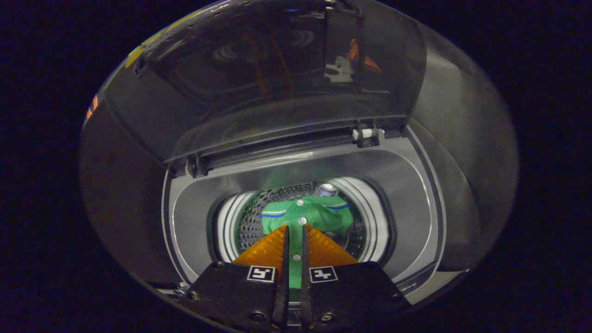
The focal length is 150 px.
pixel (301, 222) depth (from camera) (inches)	5
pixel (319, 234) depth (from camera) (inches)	4
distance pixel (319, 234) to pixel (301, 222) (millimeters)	23
